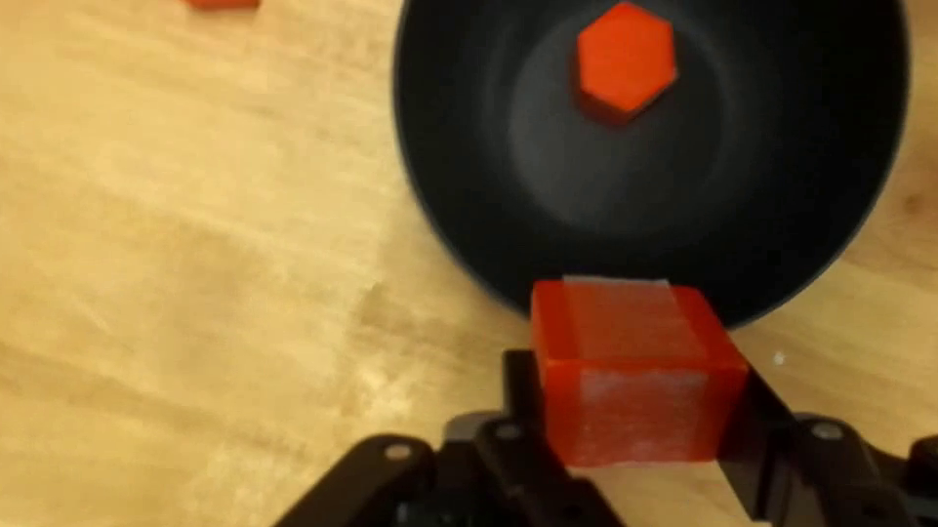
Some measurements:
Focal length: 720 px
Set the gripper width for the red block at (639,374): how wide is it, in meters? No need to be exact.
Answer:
0.04
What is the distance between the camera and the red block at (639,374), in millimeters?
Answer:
145
